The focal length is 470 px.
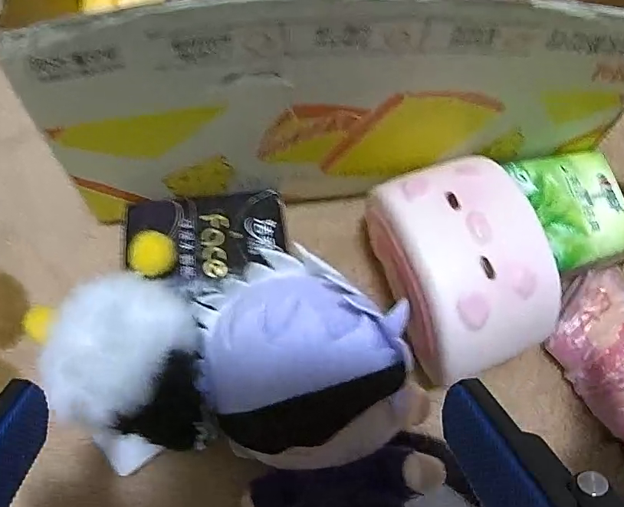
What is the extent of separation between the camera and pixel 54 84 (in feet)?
0.38

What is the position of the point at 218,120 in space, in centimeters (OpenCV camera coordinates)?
(-3.0, -4.3, 14.6)

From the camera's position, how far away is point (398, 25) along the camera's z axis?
118 millimetres

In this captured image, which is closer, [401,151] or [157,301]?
[157,301]

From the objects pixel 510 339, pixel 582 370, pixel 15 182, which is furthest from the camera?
pixel 15 182

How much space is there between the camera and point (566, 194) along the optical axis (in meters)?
0.19

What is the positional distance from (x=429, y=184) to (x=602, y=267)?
103 mm

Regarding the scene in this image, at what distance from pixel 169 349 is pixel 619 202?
20.4 cm

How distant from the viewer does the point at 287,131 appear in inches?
6.25

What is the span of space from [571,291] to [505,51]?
4.38 inches

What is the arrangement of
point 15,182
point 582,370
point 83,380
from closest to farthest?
point 83,380
point 582,370
point 15,182

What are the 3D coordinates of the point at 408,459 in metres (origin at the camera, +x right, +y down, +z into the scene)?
(0.032, 0.064, 0.136)

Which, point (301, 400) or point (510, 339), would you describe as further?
point (510, 339)

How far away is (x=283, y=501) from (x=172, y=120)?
0.13 meters

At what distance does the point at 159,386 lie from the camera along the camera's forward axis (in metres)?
0.14

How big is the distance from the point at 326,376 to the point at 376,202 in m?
0.07

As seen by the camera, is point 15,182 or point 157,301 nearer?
point 157,301

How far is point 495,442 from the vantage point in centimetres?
8.7

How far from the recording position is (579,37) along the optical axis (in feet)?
0.42

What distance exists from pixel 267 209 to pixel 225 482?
0.11m

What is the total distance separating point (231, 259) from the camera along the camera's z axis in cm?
17.3

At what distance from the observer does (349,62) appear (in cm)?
13.1

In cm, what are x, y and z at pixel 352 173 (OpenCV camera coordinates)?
(1.7, -3.3, 19.4)
